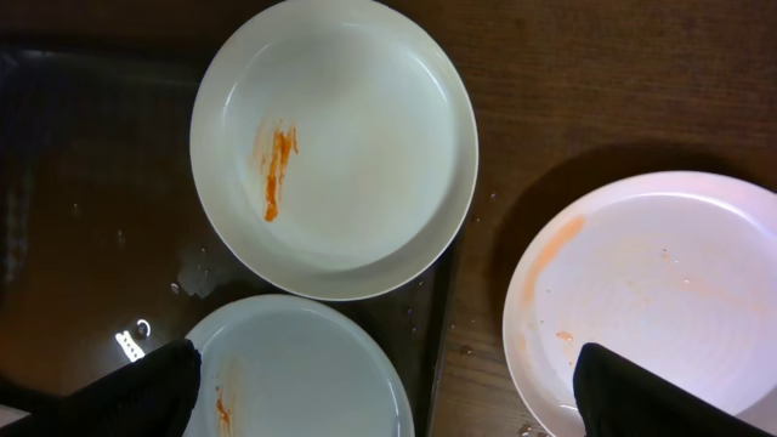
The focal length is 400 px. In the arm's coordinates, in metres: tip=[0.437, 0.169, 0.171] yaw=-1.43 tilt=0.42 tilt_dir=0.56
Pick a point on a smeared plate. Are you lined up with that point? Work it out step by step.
Smeared plate: pixel (333, 120)
Where the gripper would land: (431, 261)
Offset right in the picture ≈ -0.065 m
Offset up in the picture ≈ 0.090 m
Picture right, in the arm's axes = (cos(yaw), sin(yaw)) = (cos(-1.43), sin(-1.43)) = (0.140, -0.990)
Picture up, in the arm's axes = (-sin(yaw), cos(yaw)) = (0.990, 0.140)
Move = offset right × picture right + offset up × picture up = -0.065 × (0.140, -0.990) + 0.090 × (0.990, 0.140) = (0.080, 0.077) m
Goal = tip + move = (0.437, 0.169) + (0.080, 0.077) = (0.517, 0.246) m
Length of the move = √(0.080² + 0.077²) = 0.111 m
Lined up (within 0.02 m)? 0.111 ≥ 0.02, so no
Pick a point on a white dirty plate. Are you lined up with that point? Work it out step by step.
White dirty plate: pixel (646, 274)
Where the gripper would land: (431, 261)
Offset right in the picture ≈ 0.130 m
Offset up in the picture ≈ -0.007 m
Picture right, in the arm's axes = (cos(yaw), sin(yaw)) = (cos(-1.43), sin(-1.43)) = (0.140, -0.990)
Picture up, in the arm's axes = (-sin(yaw), cos(yaw)) = (0.990, 0.140)
Move = offset right × picture right + offset up × picture up = 0.130 × (0.140, -0.990) + (-0.007) × (0.990, 0.140) = (0.011, -0.130) m
Goal = tip + move = (0.437, 0.169) + (0.011, -0.130) = (0.448, 0.039) m
Length of the move = √(0.011² + (-0.130)²) = 0.130 m
Lined up (within 0.02 m)? 0.130 ≥ 0.02, so no
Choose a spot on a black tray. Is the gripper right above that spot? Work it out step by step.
Black tray: pixel (117, 256)
Where the gripper would land: (431, 261)
Offset right in the picture ≈ -0.252 m
Offset up in the picture ≈ -0.009 m
Picture right, in the arm's axes = (cos(yaw), sin(yaw)) = (cos(-1.43), sin(-1.43)) = (0.140, -0.990)
Picture up, in the arm's axes = (-sin(yaw), cos(yaw)) = (0.990, 0.140)
Move = offset right × picture right + offset up × picture up = -0.252 × (0.140, -0.990) + (-0.009) × (0.990, 0.140) = (-0.044, 0.248) m
Goal = tip + move = (0.437, 0.169) + (-0.044, 0.248) = (0.393, 0.417) m
Length of the move = √((-0.044)² + 0.248²) = 0.252 m
Lined up (within 0.02 m)? 0.252 ≥ 0.02, so no
